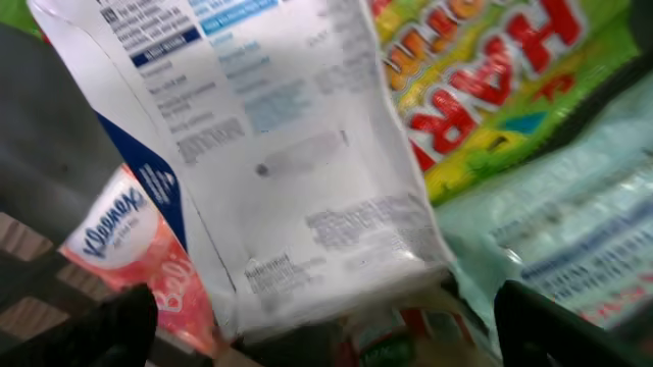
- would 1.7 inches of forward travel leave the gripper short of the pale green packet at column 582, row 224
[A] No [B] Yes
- A
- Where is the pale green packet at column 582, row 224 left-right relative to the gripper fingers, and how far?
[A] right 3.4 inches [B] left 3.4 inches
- A
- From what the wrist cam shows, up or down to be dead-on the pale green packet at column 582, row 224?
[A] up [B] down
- A
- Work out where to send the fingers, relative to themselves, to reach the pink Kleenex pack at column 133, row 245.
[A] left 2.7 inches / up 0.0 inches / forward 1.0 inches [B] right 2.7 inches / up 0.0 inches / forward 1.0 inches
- A
